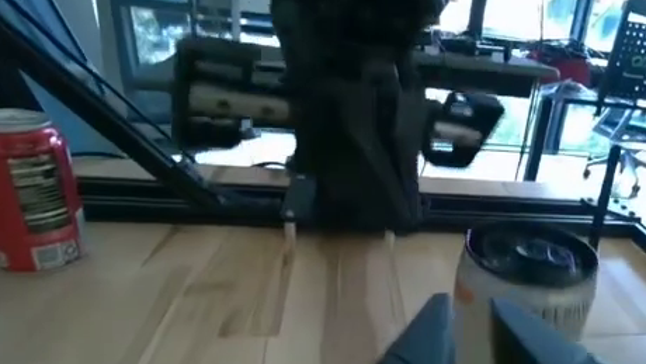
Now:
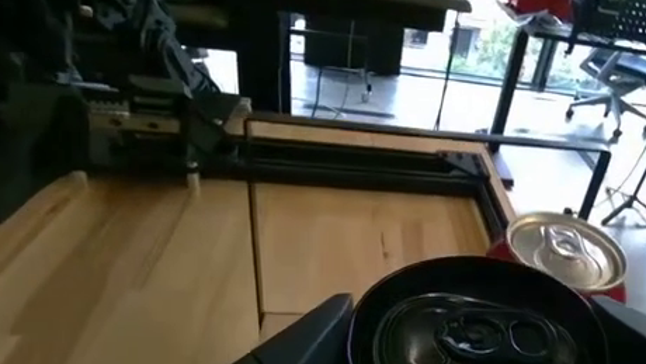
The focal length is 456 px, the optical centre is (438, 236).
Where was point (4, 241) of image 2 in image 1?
[263, 292]
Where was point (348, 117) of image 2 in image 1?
hidden
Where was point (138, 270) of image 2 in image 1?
[391, 311]
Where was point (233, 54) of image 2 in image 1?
hidden
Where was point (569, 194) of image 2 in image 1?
hidden
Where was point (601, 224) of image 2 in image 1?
hidden
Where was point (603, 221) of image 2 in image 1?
hidden
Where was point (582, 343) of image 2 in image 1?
on the gripper
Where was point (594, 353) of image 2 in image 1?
on the gripper
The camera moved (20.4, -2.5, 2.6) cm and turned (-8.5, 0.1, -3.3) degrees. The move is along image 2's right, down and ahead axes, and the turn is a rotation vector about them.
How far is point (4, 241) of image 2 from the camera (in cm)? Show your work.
Match in image 1: (263, 292)
Lens distortion: small
Corrected for the turn = (263, 292) rotated by (8.5, -0.1, 3.3) degrees = (262, 214)
Shift in x = 262 - 4 = 258 px
Pixels from centre = 262 - 438 = -176 px
Depth = (focal length · move right - pixels from centre · move ahead) / shift = (456 · 20.4 - (-176) · 2.6) / 258 = (9302.4 - (-457.6)) / 258 = 9760 / 258 = 37.8 cm
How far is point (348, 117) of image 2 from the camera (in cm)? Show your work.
Match in image 1: hidden, so can't triangulate
Estimated depth ≈ 267.9 cm
